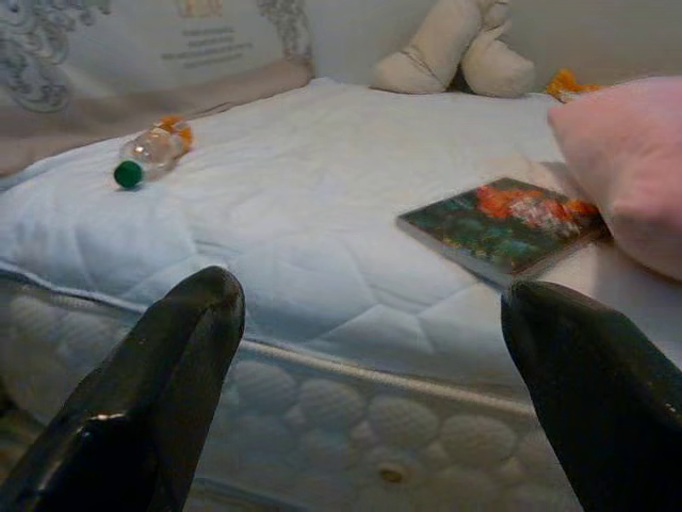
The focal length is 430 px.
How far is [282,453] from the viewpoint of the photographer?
449mm

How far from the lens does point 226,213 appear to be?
482 millimetres

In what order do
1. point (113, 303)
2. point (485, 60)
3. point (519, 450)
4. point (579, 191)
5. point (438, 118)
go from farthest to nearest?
point (485, 60)
point (438, 118)
point (579, 191)
point (113, 303)
point (519, 450)

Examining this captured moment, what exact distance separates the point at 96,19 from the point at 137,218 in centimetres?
44.0

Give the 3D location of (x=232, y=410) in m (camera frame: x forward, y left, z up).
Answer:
(0.442, 0.111, -0.162)

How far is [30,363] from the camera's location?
50.6 cm

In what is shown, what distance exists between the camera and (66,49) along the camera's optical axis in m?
0.647

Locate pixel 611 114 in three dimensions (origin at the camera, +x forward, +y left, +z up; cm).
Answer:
(43.0, -27.1, 13.8)

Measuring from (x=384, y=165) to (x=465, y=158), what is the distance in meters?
0.134

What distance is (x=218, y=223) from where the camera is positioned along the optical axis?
467mm

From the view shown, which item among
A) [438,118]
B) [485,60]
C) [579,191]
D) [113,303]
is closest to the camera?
[113,303]

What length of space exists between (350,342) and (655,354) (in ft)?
1.092

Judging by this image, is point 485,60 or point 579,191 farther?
point 485,60

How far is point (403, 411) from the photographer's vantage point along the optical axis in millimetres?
388

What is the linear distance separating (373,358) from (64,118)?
59.9 cm

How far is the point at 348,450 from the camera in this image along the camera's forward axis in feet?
1.379

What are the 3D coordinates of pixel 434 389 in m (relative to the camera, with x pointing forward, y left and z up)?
(0.377, -0.081, -0.120)

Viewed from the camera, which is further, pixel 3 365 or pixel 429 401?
pixel 3 365

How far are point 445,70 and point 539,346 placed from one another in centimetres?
126.0

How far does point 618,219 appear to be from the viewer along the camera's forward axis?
306 mm

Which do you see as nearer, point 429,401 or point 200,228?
point 429,401

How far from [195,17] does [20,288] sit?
2.257 ft

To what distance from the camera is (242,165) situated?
0.610 metres
